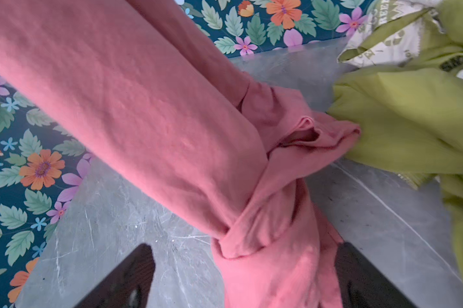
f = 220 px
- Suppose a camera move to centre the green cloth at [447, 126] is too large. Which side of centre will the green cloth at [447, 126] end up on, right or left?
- left
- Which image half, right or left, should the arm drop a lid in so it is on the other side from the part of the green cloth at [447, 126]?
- left
